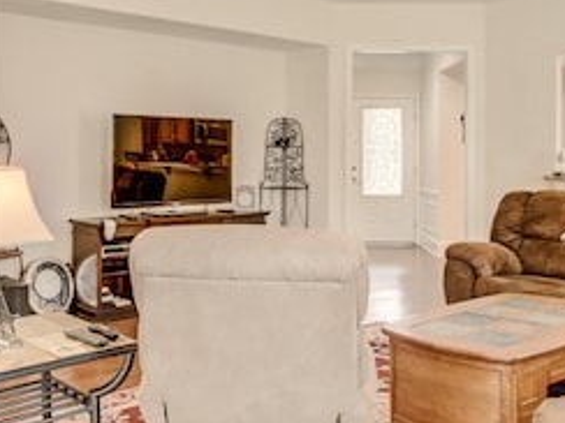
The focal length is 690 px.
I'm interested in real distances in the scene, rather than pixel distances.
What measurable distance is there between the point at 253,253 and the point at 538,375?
4.94ft

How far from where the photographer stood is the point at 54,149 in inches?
209

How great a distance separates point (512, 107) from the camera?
19.9 feet

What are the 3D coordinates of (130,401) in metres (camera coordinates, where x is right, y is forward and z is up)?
(-0.77, 3.49, -0.94)

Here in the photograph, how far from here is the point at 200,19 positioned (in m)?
5.21

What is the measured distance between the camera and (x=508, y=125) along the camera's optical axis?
612cm

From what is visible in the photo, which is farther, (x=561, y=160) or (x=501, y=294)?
(x=561, y=160)

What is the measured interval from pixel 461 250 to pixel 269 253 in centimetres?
283

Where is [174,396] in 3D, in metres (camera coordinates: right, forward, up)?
(-0.33, 2.09, -0.55)

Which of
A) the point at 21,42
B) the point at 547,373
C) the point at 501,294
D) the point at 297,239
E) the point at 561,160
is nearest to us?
the point at 297,239

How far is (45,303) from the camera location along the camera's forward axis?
2.94m

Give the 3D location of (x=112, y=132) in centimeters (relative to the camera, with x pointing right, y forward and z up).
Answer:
(-137, 541, 64)

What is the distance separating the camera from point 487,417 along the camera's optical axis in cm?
276

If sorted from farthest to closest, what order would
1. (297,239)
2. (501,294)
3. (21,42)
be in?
(21,42), (501,294), (297,239)

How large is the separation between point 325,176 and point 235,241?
4.37 m

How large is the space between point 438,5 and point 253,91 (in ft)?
6.13

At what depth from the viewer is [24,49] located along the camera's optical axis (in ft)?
16.6

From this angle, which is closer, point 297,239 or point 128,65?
point 297,239

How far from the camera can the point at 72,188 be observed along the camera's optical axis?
5444 mm

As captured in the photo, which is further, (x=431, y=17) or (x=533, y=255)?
(x=431, y=17)

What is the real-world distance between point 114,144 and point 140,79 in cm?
72

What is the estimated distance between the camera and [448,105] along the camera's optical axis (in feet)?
28.0

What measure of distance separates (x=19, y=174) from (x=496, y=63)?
480 cm
